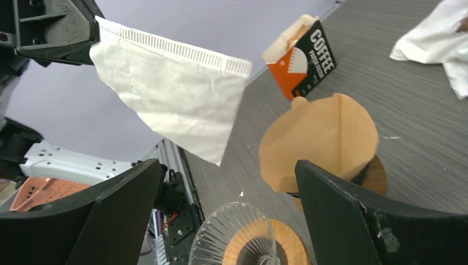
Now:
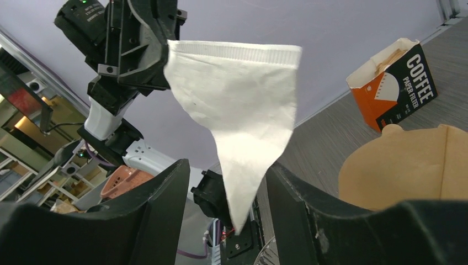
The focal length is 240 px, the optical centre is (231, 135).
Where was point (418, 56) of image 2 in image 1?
[318, 31]
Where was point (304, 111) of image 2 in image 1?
hidden
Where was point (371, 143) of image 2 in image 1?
[284, 116]
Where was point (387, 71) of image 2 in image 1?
[295, 46]
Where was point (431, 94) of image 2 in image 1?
[332, 64]
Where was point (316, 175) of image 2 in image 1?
[246, 150]
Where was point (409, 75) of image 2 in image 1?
[313, 49]
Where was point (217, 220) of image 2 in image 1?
[156, 210]
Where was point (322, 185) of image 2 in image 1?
[252, 158]
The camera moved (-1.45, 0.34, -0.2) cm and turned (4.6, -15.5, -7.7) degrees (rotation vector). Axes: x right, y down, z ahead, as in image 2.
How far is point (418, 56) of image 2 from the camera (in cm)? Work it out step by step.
In image 1: (318, 31)
Lens distortion: small
Corrected for the turn = (318, 31) rotated by (-4.6, 15.5, 7.7) degrees = (412, 57)
Disparity in x = 412 - 418 = -6 px, too small to triangulate
Depth by eye ≈ 43.8 cm
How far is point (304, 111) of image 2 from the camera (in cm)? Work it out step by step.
In image 1: hidden, so can't triangulate
Depth by eye ≈ 81.1 cm
